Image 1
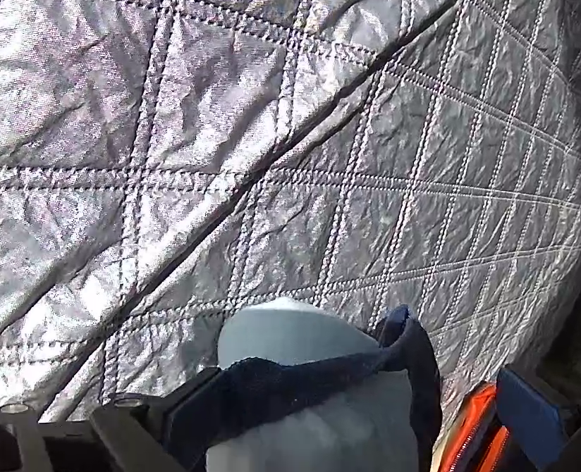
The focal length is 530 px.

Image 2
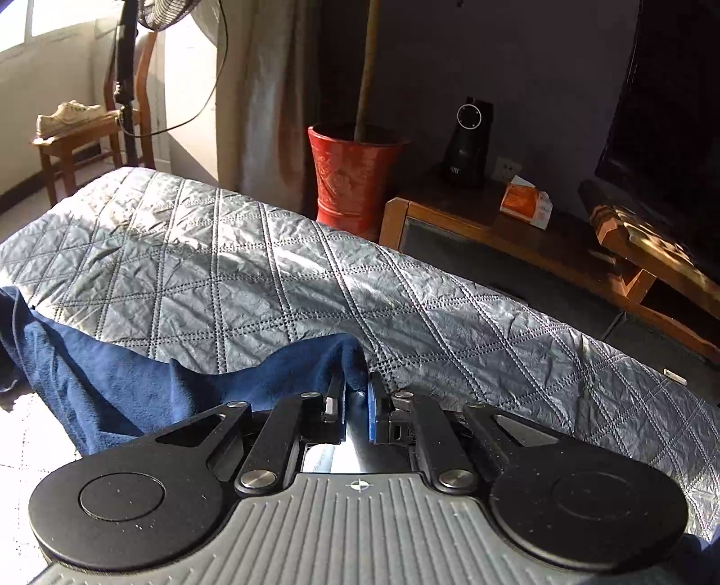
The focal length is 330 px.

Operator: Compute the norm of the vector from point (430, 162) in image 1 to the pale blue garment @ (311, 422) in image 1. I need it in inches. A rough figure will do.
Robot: Estimated: 6 inches.
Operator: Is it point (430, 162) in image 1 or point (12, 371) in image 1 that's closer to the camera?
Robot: That's point (12, 371) in image 1.
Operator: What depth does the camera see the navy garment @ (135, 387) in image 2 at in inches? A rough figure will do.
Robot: I'd estimate 7 inches.
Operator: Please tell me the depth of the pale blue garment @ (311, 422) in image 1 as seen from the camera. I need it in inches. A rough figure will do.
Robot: Depth: 6 inches.
